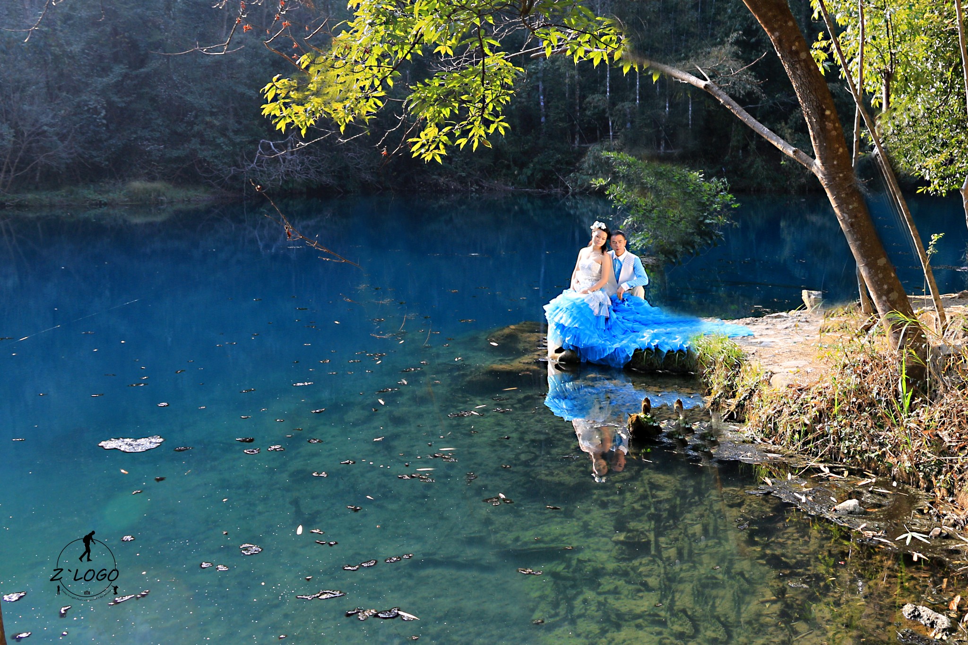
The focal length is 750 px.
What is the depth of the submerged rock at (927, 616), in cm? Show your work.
Endpoints: (903, 606), (951, 626)
Real size ~ 25.2 cm
Size in the image = sqrt((951 - 903)**2 + (626 - 606)**2) = 52 px
Distance = focal length * real size / size in the image = 750 * 25.2 / 52 = 363.5 cm
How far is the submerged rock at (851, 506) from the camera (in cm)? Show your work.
Endpoints: (832, 508), (865, 510)
Real size ~ 20.6 cm
Size in the image = sqrt((865 - 832)**2 + (510 - 508)**2) = 33 px
Distance = focal length * real size / size in the image = 750 * 20.6 / 33 = 468.2 cm
